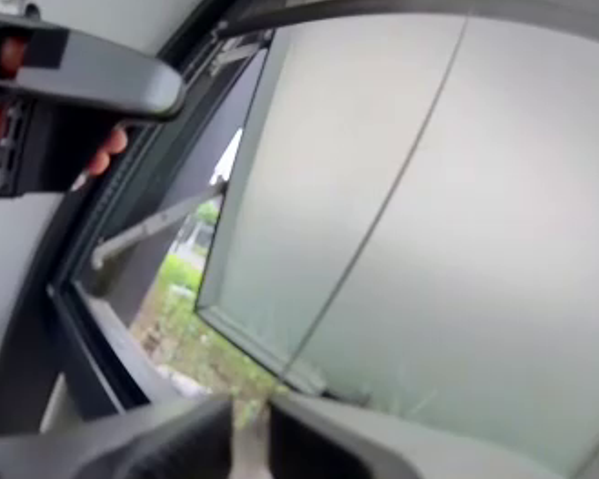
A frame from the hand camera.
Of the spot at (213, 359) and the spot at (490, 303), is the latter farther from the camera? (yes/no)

No.

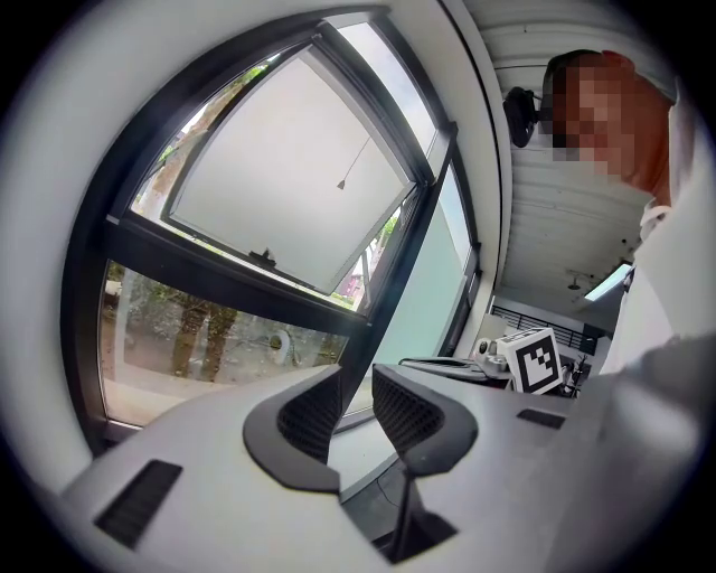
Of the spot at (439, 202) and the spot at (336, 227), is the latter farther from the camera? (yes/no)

No.

